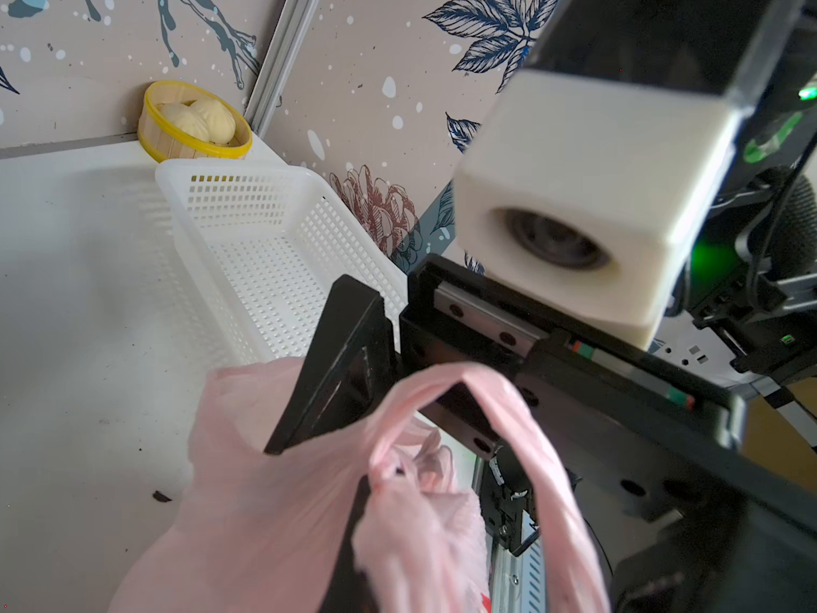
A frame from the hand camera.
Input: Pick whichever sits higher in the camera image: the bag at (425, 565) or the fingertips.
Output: the fingertips
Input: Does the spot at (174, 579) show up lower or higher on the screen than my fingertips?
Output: lower
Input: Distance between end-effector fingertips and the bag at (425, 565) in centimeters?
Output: 3.0 centimetres
